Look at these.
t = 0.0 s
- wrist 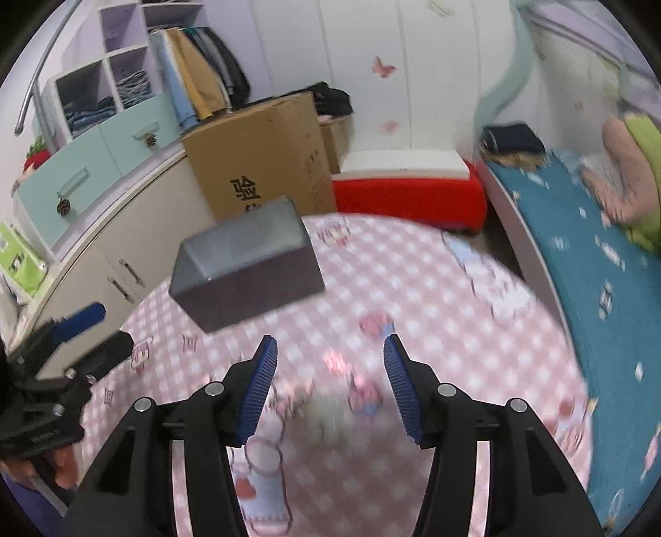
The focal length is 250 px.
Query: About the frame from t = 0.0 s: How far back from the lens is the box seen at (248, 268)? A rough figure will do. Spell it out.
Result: two hundred twelve millimetres
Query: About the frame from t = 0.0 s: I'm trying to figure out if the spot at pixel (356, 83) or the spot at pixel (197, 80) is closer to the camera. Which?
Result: the spot at pixel (197, 80)
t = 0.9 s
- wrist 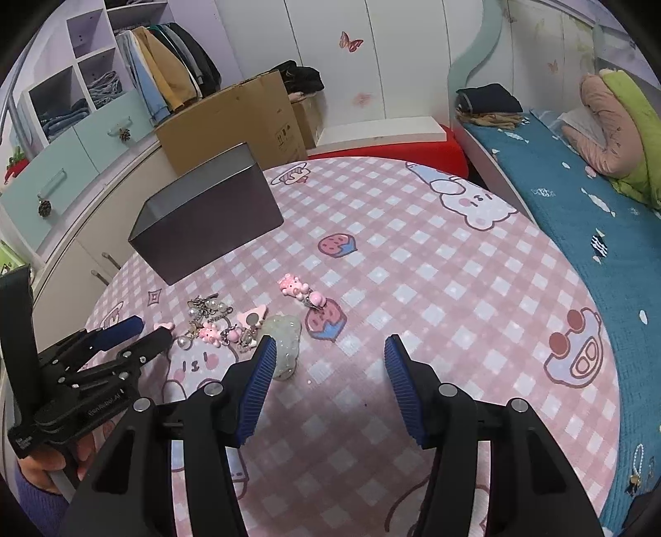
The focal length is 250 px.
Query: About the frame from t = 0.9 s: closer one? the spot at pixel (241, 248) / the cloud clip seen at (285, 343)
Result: the cloud clip seen at (285, 343)
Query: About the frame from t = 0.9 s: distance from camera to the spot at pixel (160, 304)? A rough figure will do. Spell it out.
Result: two hundred sixteen millimetres
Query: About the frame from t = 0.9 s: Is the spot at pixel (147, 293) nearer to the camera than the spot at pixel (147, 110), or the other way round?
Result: the spot at pixel (147, 293)
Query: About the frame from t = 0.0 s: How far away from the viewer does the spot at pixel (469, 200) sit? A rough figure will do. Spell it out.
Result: one thousand seventy-nine millimetres
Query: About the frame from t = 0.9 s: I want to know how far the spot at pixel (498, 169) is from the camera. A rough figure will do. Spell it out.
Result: seven hundred thirty-five millimetres
